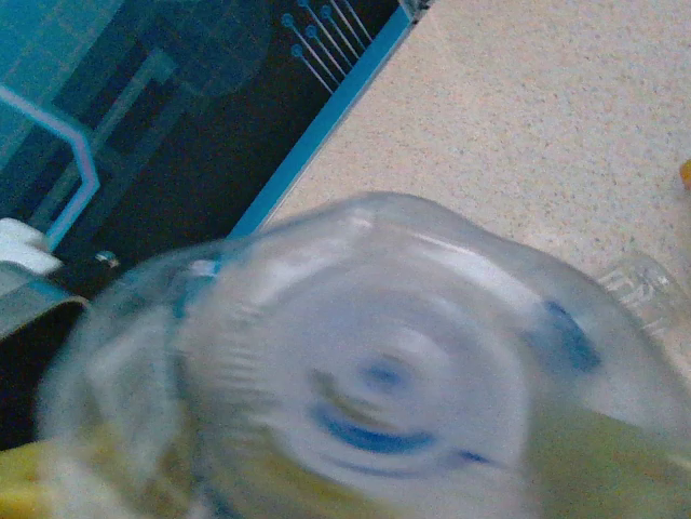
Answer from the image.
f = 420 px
How much distance separates the camera from point <594, 222> in centimeters? No need to be exact. Just the number. Answer: 39
As seen in the photo, which lies farther from the camera: point <117, 90> or point <209, 171>? Answer: point <209, 171>
How far apart, point to point, are point <209, 171> and point <36, 435> in centimeters? No need to be exact. Just the number. Answer: 59
Please tell me the depth of point <350, 96> as seen from the camera. Answer in centimeters. No need to be exact. Just the number. Answer: 71
How much distance separates the camera from point <659, 361> in centimeters? No need to be exact. Just the number. Answer: 32
What's the z-distance of point <584, 36> from the camera in centimeters? No need to be exact. Just the number. Answer: 48
How far away does point <36, 435> sit from the point where this was shot in centimeters? No need to be exact. Just the number. Answer: 10
